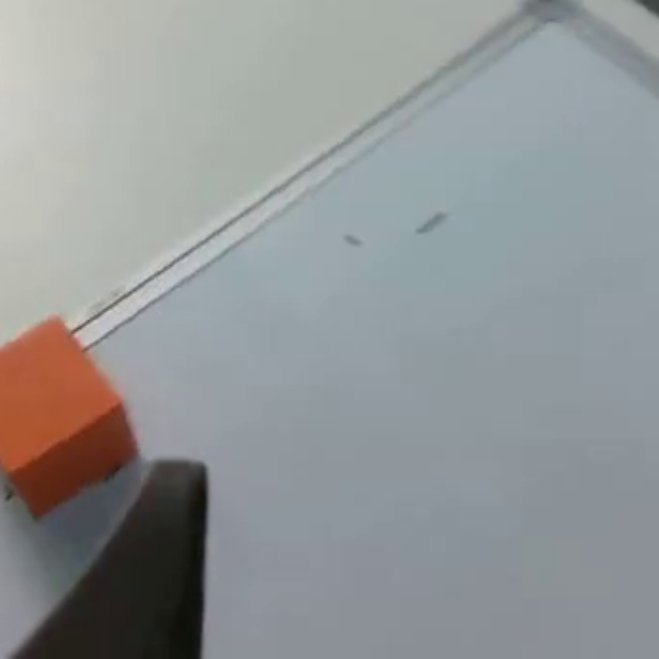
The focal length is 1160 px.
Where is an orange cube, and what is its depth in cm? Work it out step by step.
Location: (50, 419)
Opposite edges: (7, 345), (91, 483)
Span in the image = sqrt((91 - 7)^2 + (483 - 345)^2) = 162 px
Actual span ≈ 6.7 cm
Depth = focal length * actual span / span in the image = 1160 * 6.7 / 162 = 48.0 cm
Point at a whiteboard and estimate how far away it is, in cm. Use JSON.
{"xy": [541, 419], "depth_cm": 49.5}
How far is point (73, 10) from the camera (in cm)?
62.7
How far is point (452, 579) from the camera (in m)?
0.46
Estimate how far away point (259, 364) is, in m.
0.51
